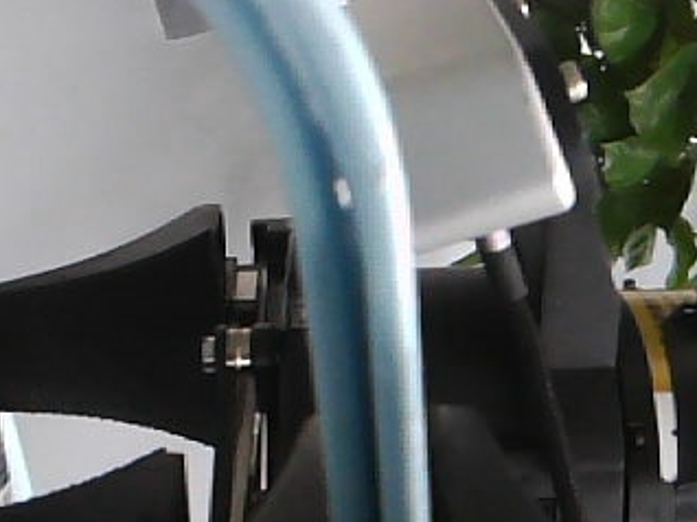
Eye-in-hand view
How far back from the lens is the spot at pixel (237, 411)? That's 0.211 metres.
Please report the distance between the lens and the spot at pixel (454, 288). Roughly 0.202 metres.
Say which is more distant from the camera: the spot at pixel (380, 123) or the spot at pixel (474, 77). The spot at pixel (474, 77) is further away.
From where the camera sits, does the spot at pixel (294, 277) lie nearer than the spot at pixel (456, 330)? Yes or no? No
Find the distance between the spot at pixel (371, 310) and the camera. Close to 0.085 metres.
